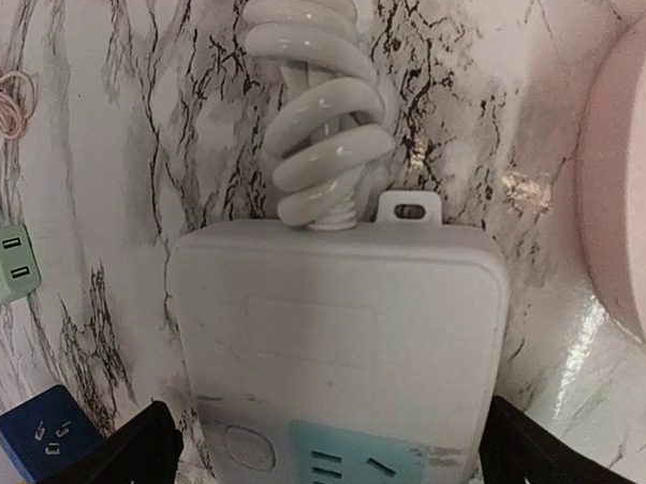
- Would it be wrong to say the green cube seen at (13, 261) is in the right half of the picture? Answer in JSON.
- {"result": "yes"}
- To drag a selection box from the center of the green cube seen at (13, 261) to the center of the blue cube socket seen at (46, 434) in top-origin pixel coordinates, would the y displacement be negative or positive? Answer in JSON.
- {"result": "positive"}
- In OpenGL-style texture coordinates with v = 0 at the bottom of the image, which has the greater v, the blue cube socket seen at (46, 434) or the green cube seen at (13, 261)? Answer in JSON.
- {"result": "the green cube"}
